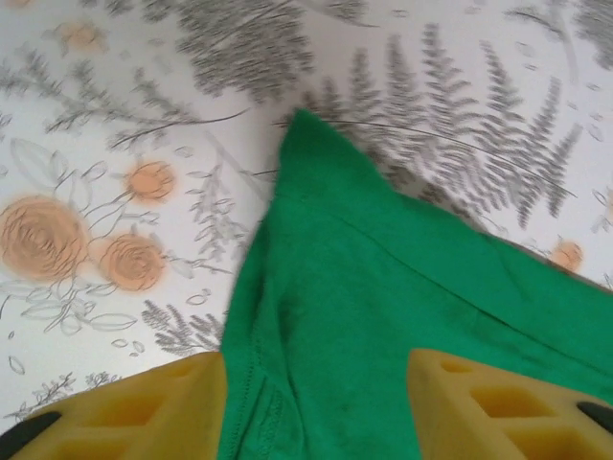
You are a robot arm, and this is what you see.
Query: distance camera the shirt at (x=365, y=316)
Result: 18.9 cm.
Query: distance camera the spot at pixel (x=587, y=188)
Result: 20.1 cm.
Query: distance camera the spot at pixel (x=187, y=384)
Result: 7.3 cm.
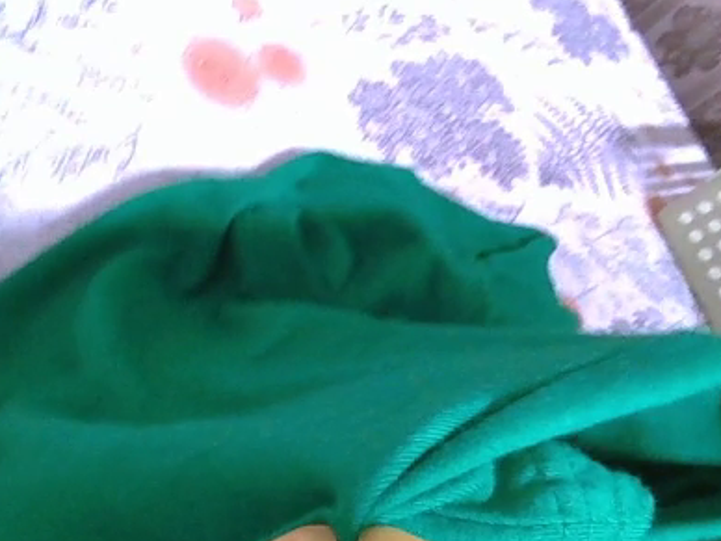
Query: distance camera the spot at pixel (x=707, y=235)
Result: 51.8 cm.
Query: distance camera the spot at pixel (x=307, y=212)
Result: 31.2 cm.
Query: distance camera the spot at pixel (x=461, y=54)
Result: 49.5 cm.
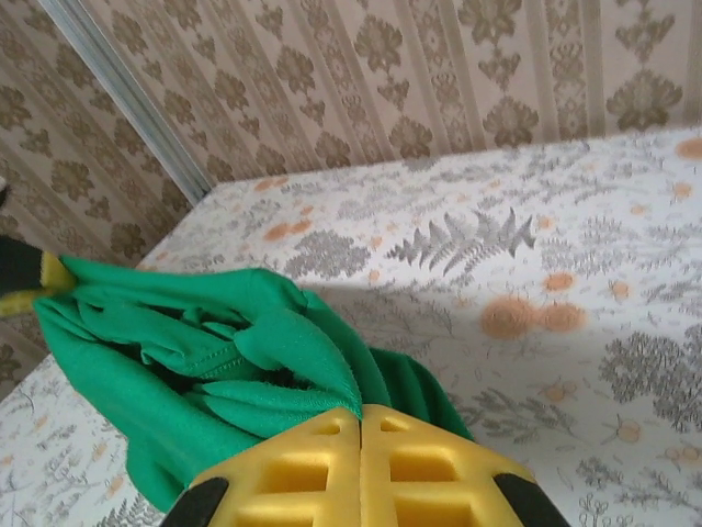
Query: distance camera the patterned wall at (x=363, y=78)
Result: 58.5 cm.
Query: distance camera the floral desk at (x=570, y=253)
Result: 37.9 cm.
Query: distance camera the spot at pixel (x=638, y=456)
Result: 24.9 cm.
